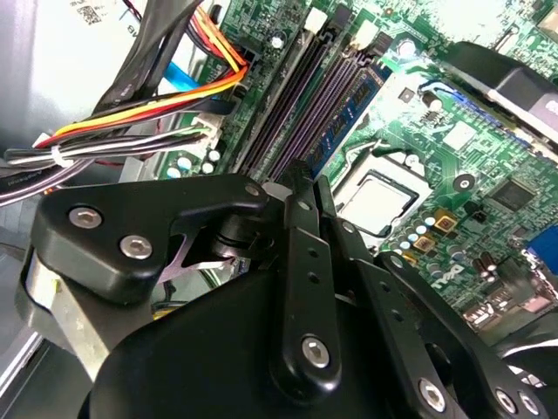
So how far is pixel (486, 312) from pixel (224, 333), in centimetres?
They're about 24.7 cm apart.
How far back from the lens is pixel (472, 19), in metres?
The depth is 0.150 m.
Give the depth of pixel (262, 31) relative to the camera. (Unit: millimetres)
Maybe 158 mm.
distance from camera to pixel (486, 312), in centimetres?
About 24.8 cm.
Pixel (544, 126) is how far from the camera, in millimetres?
Pixel (544, 126) sits about 104 mm away.
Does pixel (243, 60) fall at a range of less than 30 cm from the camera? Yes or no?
Yes.
